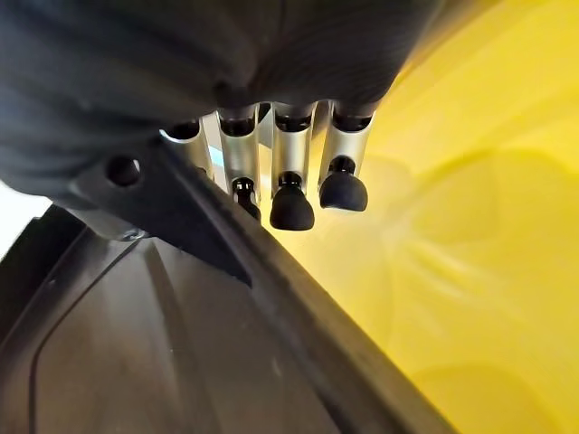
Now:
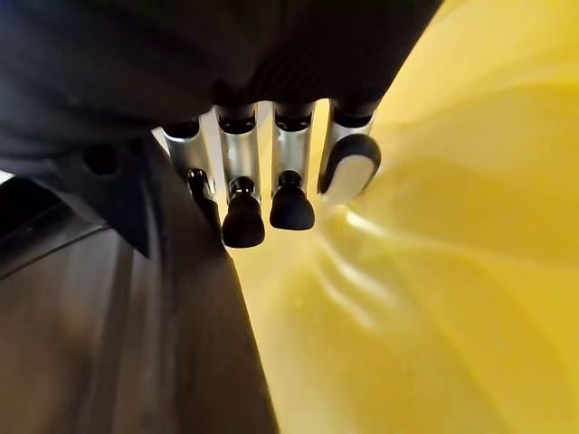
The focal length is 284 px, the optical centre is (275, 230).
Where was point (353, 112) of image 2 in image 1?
on the gripper
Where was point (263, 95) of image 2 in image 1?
on the gripper
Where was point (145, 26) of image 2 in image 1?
on the gripper
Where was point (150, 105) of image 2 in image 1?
on the gripper
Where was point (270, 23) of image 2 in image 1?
on the gripper
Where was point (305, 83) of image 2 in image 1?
on the gripper
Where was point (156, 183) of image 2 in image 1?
on the gripper
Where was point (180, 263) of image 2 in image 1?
on the gripper
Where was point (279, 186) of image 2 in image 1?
on the gripper
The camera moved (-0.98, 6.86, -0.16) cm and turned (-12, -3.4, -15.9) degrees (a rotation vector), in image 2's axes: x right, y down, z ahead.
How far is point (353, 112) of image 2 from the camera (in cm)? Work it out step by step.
In image 1: it moves with the camera, so can't triangulate
Depth by eye ≈ 8.7 cm
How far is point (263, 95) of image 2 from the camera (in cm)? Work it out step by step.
In image 1: it moves with the camera, so can't triangulate
Depth by eye ≈ 6.9 cm
